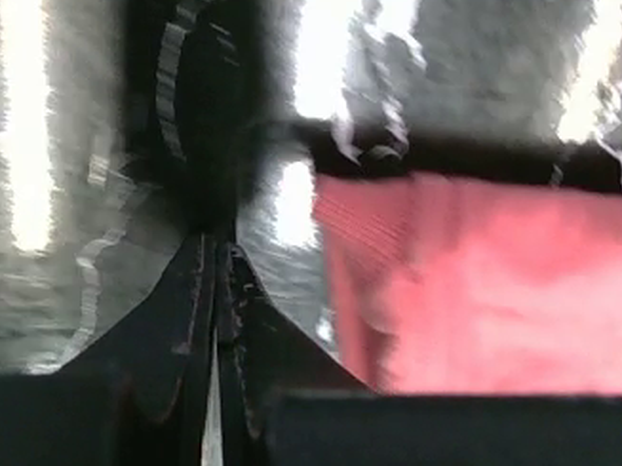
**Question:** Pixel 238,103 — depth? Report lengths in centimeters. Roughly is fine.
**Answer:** ~14 centimeters

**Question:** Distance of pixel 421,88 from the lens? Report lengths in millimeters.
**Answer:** ~141 millimeters

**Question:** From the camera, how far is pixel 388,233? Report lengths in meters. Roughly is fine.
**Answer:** ~0.15 meters

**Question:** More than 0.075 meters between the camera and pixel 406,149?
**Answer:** Yes

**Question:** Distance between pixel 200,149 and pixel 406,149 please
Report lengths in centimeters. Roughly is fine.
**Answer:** ~4 centimeters

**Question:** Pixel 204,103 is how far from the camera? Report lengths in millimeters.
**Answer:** ~136 millimeters

